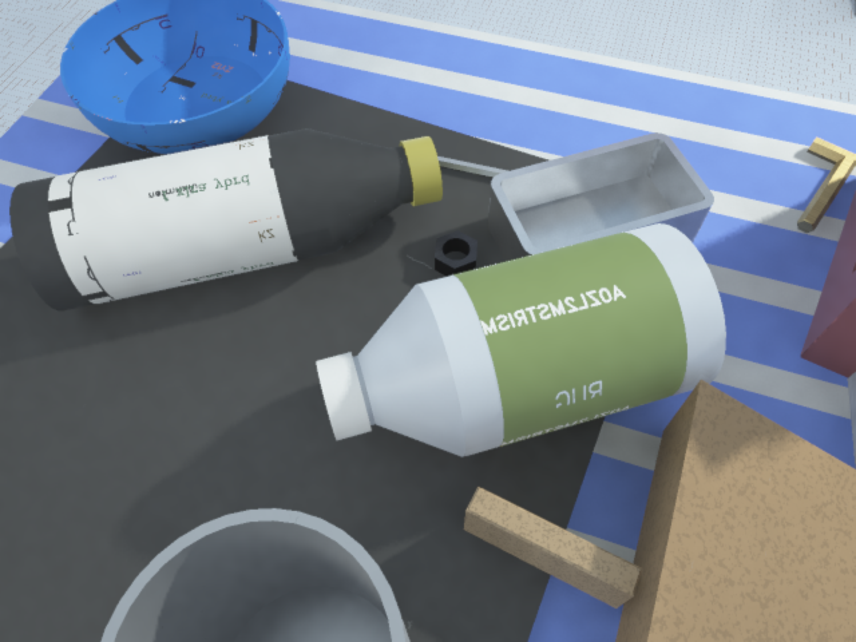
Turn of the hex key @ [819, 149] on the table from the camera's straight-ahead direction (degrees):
40
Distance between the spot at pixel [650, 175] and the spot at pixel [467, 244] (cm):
10.4
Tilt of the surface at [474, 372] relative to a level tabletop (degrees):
34
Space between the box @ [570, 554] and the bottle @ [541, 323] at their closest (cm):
1.2
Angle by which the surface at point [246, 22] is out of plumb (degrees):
23
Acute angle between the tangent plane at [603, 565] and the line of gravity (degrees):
90
